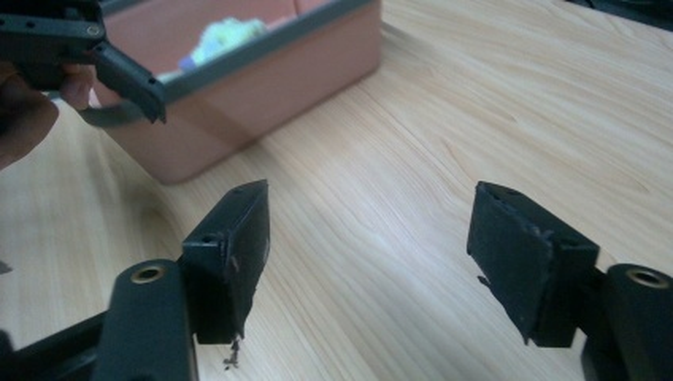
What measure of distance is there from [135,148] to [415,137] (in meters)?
0.215

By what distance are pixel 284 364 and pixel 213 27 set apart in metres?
0.315

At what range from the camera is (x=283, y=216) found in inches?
10.08

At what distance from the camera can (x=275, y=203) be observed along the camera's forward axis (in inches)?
10.40

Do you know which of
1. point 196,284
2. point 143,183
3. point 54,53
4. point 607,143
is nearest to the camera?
point 196,284

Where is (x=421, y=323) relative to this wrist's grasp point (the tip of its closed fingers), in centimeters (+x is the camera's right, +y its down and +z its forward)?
(4.0, 6.9, 8.4)

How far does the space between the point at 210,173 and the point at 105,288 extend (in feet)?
0.370

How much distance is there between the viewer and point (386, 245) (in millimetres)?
229

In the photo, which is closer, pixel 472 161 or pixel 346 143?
pixel 472 161

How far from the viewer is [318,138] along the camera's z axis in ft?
0.987

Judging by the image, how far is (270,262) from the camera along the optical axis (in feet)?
0.767

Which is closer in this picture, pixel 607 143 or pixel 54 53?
pixel 54 53

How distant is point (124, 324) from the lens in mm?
54

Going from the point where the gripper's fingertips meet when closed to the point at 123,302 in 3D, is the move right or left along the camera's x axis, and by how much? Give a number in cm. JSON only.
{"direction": "left", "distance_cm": 4.5}

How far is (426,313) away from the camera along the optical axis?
0.199 m

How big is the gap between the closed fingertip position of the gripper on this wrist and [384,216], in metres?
0.134

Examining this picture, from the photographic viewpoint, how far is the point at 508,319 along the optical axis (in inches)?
7.48

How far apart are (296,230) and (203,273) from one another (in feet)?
0.583

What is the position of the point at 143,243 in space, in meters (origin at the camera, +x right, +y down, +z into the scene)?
(-0.145, 0.041, 0.259)

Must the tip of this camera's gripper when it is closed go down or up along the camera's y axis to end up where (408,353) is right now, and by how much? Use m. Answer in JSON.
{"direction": "down", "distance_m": 0.083}

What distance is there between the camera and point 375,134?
294mm

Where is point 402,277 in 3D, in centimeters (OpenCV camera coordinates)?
(4.1, 5.4, 21.4)

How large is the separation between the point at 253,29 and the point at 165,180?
160mm

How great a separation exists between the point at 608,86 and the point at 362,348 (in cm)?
29.4

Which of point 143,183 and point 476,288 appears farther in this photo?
point 143,183

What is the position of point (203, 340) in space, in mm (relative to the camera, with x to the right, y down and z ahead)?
(-28, 32, 73)

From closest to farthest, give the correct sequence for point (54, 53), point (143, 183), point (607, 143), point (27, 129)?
1. point (54, 53)
2. point (27, 129)
3. point (607, 143)
4. point (143, 183)
